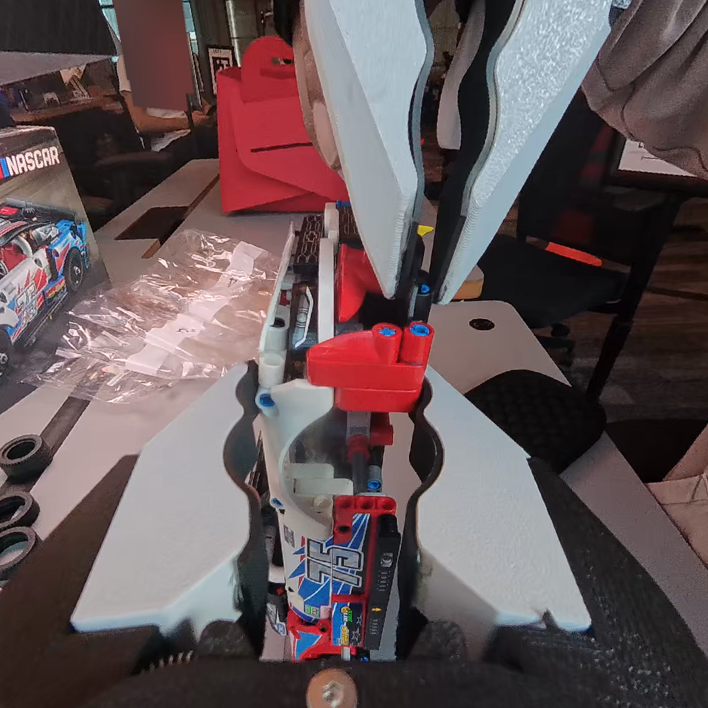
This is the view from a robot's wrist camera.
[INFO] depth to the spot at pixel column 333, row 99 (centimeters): 9.9
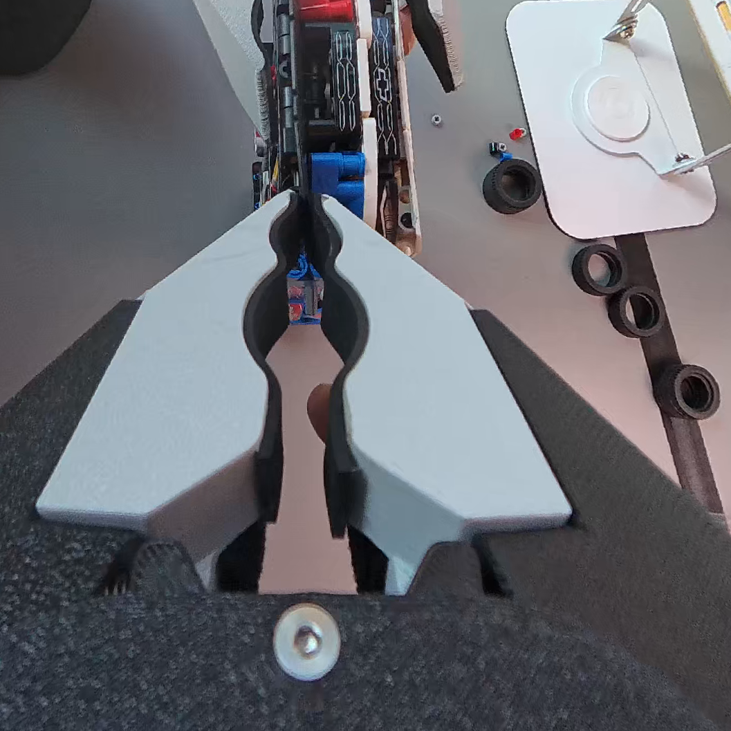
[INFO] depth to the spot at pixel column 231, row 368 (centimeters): 8.3
